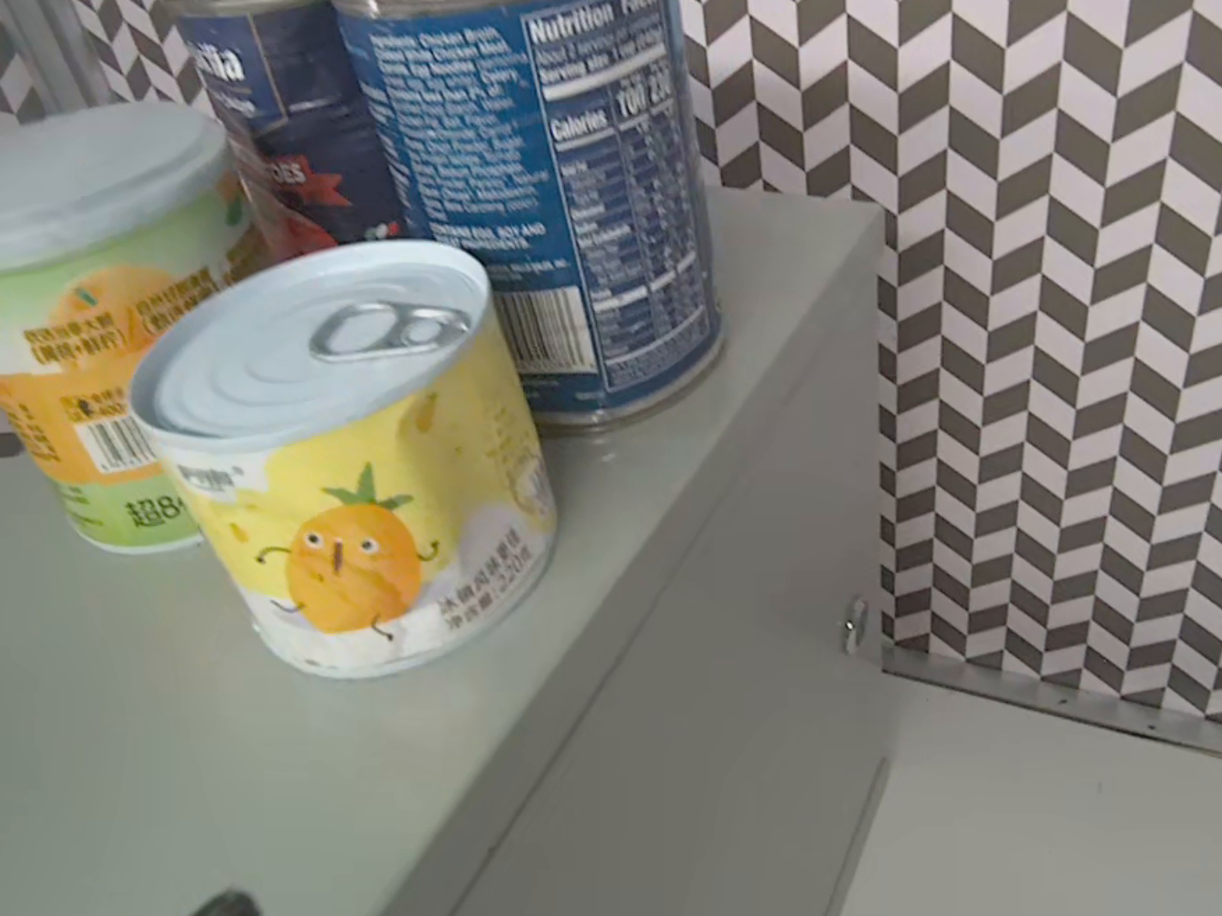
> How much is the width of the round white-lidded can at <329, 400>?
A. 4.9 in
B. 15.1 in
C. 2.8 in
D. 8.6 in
C.
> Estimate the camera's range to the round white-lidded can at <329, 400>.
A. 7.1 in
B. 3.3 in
A.
